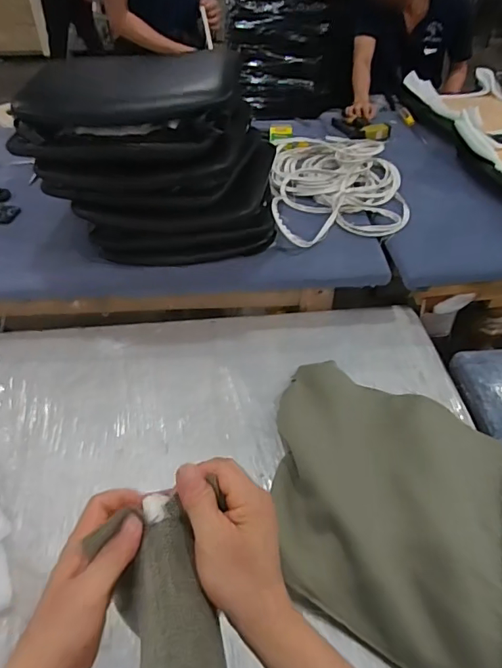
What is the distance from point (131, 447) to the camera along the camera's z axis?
946 millimetres

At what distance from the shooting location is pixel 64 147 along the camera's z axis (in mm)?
939

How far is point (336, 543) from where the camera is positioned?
762mm

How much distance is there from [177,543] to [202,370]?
27.92 inches

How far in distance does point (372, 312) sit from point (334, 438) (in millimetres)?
422

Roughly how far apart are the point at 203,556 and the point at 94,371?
787 mm

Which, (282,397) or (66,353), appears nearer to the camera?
(282,397)

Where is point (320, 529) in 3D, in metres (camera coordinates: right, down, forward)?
(0.114, 0.319, 0.784)

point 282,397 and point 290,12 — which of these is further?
point 290,12

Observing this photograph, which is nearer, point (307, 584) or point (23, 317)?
point (307, 584)

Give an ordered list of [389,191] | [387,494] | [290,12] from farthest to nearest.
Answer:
1. [290,12]
2. [389,191]
3. [387,494]

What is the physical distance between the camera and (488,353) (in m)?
1.065

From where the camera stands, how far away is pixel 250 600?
35.1 cm

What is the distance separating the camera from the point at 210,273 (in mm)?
1211

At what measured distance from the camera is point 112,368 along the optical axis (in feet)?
3.555

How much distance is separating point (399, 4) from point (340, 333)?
1226mm

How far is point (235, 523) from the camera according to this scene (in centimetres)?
37.8

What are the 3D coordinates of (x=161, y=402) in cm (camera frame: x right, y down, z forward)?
(-18.9, 14.6, 102.0)

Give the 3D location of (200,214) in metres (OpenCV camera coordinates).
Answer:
(-0.107, -0.255, 1.024)

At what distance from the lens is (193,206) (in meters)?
1.016

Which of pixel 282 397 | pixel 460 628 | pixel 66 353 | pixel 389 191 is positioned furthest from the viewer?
pixel 389 191

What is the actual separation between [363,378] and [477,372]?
24.6 centimetres

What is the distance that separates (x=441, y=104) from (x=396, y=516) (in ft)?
4.693
